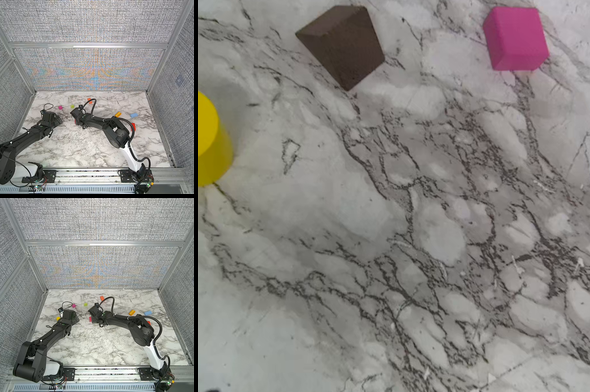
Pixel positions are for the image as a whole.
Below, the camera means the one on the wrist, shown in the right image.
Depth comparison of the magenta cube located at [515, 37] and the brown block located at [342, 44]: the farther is the magenta cube.
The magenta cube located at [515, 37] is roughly 1.3 inches across.
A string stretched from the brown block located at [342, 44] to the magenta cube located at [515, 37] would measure 3.9 inches.
